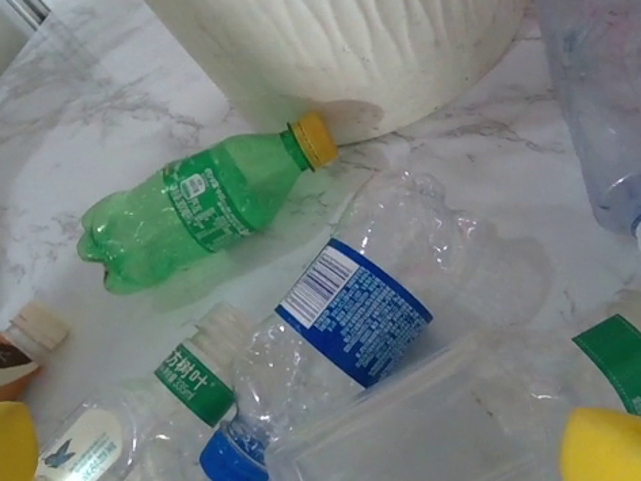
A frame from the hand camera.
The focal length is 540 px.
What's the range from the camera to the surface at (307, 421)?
20.0 centimetres

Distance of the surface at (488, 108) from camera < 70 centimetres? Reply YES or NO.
YES

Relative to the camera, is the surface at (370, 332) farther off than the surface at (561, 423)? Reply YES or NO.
YES

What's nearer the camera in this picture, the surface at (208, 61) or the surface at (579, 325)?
the surface at (579, 325)

